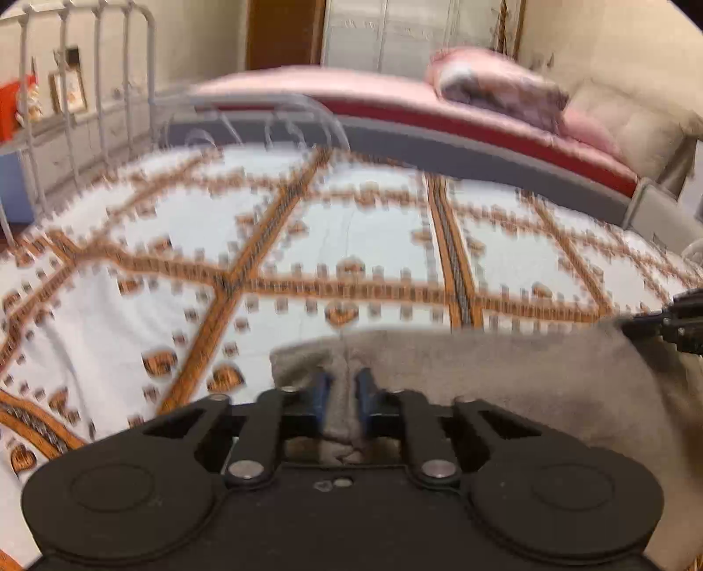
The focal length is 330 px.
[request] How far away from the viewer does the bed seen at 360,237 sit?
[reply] Depth: 0.331 m.
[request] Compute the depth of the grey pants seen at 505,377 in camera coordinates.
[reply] It's about 0.176 m away.
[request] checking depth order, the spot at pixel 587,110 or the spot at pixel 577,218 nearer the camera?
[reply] Looks like the spot at pixel 577,218.
